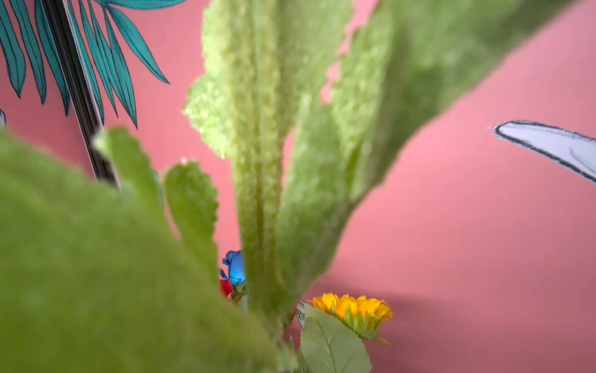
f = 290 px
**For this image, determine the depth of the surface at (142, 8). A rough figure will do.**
Around 56 centimeters.

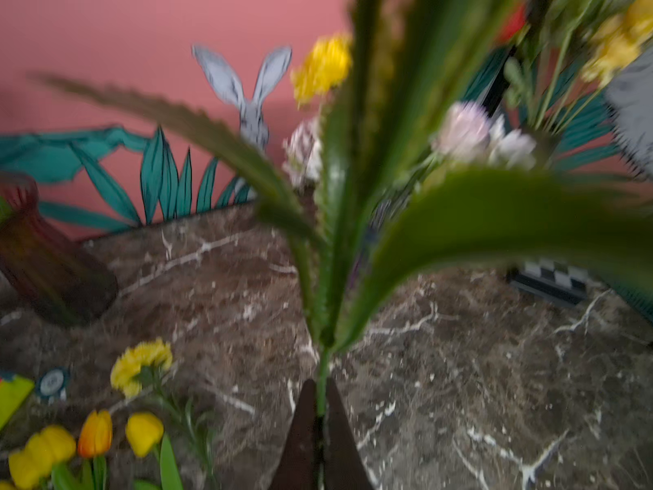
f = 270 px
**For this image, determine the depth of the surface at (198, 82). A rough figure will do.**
Around 45 centimeters.

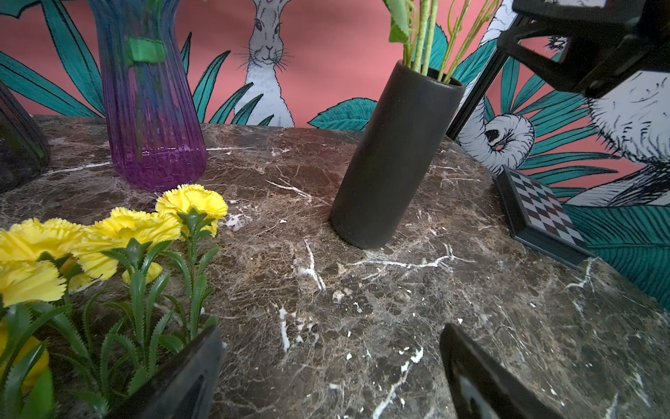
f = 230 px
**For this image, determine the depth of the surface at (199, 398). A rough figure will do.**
Around 8 centimeters.

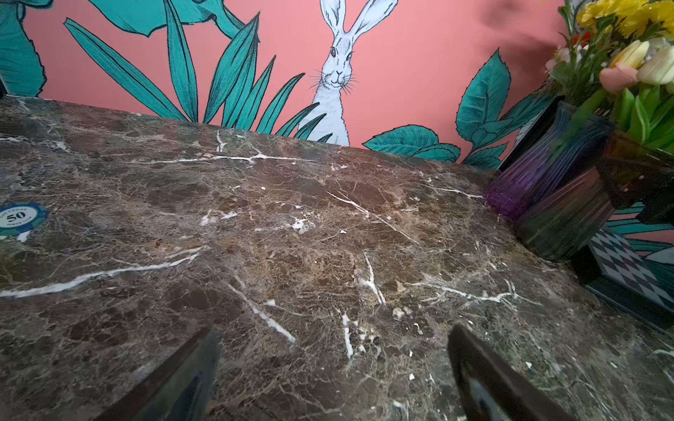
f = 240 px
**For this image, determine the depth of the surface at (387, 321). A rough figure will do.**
Around 26 centimeters.

